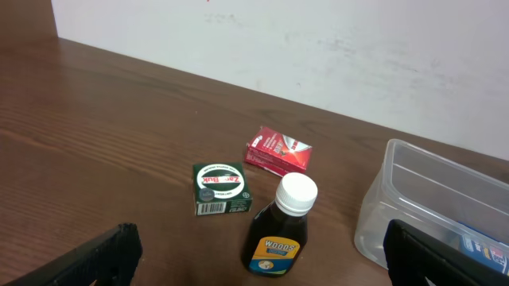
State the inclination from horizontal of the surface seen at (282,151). About 3 deg.
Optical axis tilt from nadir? About 56 deg.
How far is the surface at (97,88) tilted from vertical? About 90 deg.
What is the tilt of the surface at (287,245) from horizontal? About 90 deg.
